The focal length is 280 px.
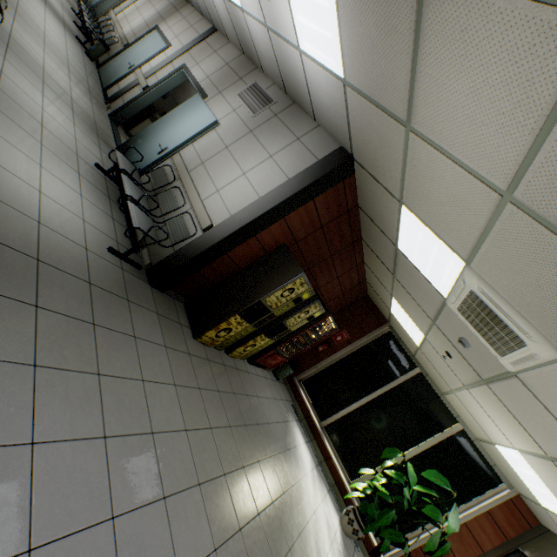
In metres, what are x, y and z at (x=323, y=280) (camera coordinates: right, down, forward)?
(0.99, 0.05, 6.18)

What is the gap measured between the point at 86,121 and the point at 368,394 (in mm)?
8526

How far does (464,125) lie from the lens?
1.85m

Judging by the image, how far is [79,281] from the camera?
2.70m

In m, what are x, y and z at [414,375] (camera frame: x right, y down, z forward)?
(3.41, 2.43, 6.96)

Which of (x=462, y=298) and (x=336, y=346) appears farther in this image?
(x=336, y=346)

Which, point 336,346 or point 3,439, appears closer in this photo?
point 3,439

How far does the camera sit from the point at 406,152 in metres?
2.63

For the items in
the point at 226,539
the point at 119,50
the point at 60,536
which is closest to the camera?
the point at 60,536

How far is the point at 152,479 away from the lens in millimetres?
2215

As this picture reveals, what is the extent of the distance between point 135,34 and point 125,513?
11713 millimetres

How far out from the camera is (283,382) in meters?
7.62

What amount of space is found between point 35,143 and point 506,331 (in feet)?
18.1

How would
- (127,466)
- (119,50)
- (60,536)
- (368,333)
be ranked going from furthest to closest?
(119,50), (368,333), (127,466), (60,536)

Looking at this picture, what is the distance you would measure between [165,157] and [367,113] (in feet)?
11.6

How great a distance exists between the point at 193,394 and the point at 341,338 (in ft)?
16.9

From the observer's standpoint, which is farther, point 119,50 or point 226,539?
point 119,50

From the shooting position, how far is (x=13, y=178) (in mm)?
2662

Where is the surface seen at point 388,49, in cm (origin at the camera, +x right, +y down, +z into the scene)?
(82, -172, 209)

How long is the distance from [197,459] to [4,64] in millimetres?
5480

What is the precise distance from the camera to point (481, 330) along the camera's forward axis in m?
3.04

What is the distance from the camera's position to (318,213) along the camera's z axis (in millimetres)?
4344

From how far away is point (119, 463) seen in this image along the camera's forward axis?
2.04 m
